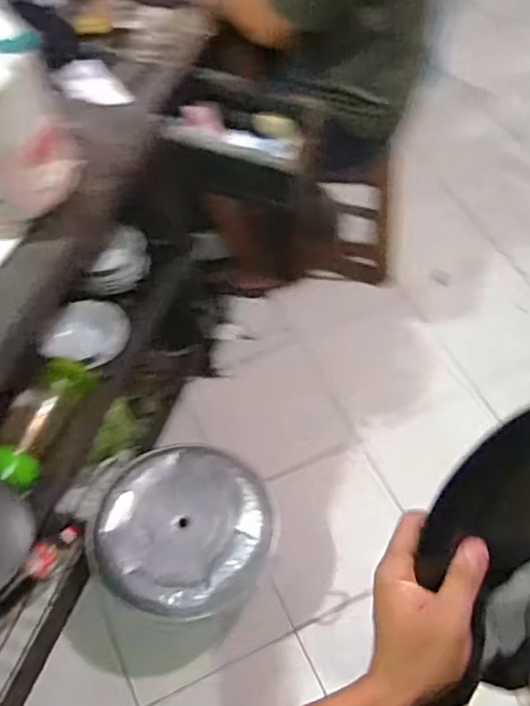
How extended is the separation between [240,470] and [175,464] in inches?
6.97

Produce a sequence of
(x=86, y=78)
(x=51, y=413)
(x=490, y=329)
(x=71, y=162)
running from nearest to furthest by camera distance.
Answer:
(x=71, y=162) < (x=51, y=413) < (x=86, y=78) < (x=490, y=329)

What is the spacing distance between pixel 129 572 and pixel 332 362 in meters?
1.02

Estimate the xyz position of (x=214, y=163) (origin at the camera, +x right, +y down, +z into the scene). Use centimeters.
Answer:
(-14.3, -55.3, 197.1)

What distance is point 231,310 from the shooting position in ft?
7.07

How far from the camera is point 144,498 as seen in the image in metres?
1.48

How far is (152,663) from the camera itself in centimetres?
147.4

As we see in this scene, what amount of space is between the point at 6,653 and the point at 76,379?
731 mm

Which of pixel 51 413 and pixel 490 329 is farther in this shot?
pixel 490 329

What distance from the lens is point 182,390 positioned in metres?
1.88

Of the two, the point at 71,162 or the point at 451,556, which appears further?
the point at 71,162

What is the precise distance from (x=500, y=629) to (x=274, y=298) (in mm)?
1876

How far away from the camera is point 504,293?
2.25 metres

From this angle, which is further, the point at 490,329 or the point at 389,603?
the point at 490,329

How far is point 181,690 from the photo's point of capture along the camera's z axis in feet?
4.66

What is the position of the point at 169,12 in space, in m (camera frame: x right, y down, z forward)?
(-0.223, -0.816, 1.671)

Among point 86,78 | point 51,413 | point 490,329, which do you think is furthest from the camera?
point 490,329

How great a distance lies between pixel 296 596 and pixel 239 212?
47.72 inches

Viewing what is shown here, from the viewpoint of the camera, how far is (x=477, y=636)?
36.4 centimetres

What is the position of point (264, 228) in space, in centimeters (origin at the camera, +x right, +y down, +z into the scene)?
(0.5, -40.1, 213.1)

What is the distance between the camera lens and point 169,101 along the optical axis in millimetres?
1636

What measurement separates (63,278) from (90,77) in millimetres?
622

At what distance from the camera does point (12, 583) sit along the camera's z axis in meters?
1.51
